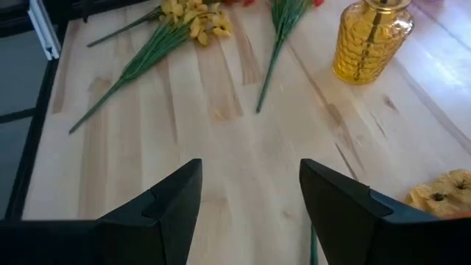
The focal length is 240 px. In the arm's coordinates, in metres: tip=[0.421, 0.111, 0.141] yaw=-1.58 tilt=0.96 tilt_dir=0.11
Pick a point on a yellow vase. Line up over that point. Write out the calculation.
Yellow vase: at (377, 20)
Spot straight below the gripper: (270, 231)
Offset right in the image ≈ 0.125 m
Offset up in the image ≈ 0.179 m
Image right, in the arm's axes = (cos(yaw), sin(yaw)) = (cos(-1.58), sin(-1.58)) = (-0.009, -1.000)
Image up, in the arm's axes = (-sin(yaw), cos(yaw)) = (1.000, -0.009)
Move = offset right × image right + offset up × image up = 0.125 × (-0.009, -1.000) + 0.179 × (1.000, -0.009) = (0.178, -0.127) m
Target = tip + move = (0.421, 0.111) + (0.178, -0.127) = (0.599, -0.016) m
Distance to move = √(0.178² + (-0.127)²) = 0.219 m
Lined up already (within 0.02 m)? 0.219 ≥ 0.02, so no
